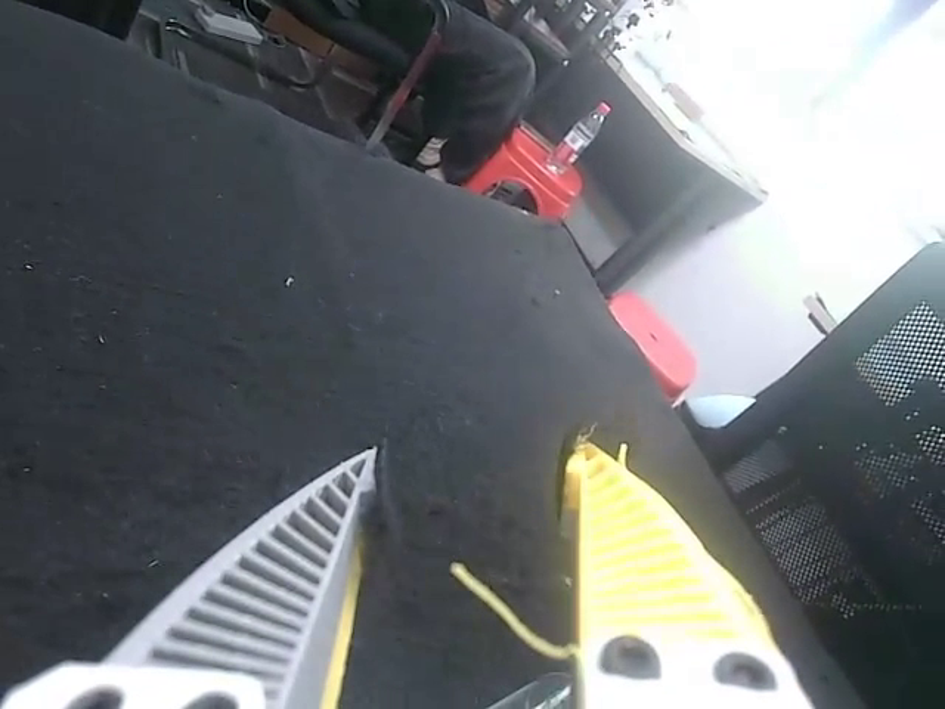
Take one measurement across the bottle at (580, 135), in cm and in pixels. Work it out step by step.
Real size ≈ 16.9 cm
Opposite edges: (550, 169), (608, 105)
Size in pixels = √((608 − 550)² + (169 − 105)²) = 86 px
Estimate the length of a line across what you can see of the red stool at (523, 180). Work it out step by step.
Real size ≈ 18.3 cm
Opposite edges: (494, 155), (563, 215)
Size in pixels = √((563 − 494)² + (215 − 155)²) = 91 px
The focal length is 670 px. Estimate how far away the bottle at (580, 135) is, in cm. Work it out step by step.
Depth = focal length × real size ÷ size in pixels = 670 × 16.9 ÷ 86 = 131.7 cm
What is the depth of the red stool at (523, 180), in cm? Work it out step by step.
Depth = focal length × real size ÷ size in pixels = 670 × 18.3 ÷ 91 = 134.7 cm
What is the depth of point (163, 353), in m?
0.234
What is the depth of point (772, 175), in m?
1.458
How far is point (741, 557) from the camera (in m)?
0.406
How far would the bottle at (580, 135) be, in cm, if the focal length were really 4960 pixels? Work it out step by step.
Depth = focal length × real size ÷ size in pixels = 4960 × 16.9 ÷ 86 = 974.7 cm
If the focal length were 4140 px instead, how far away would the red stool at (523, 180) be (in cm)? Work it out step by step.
Depth = focal length × real size ÷ size in pixels = 4140 × 18.3 ÷ 91 = 832.5 cm
